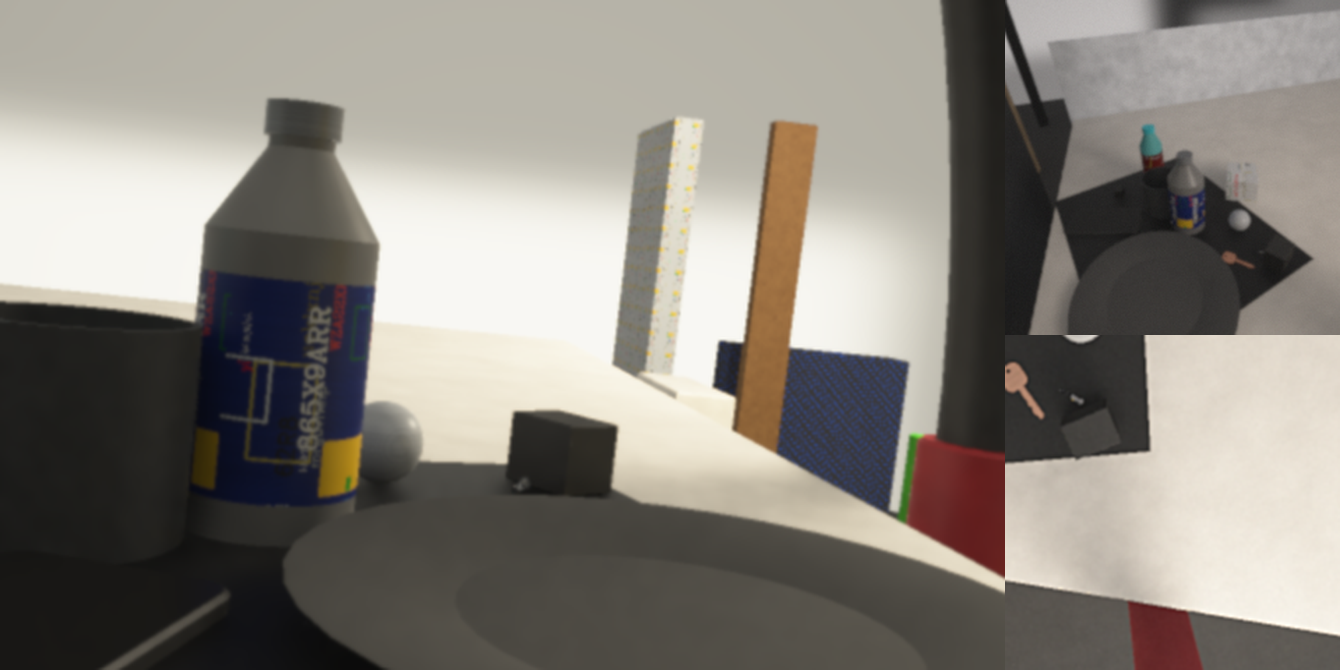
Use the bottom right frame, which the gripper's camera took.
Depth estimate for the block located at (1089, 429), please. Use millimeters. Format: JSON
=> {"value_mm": 521}
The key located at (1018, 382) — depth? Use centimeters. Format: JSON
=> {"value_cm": 53.0}
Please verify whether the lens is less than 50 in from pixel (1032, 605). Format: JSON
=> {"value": false}
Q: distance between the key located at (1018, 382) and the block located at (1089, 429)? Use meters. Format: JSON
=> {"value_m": 0.080}
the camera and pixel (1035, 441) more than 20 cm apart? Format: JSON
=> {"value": true}
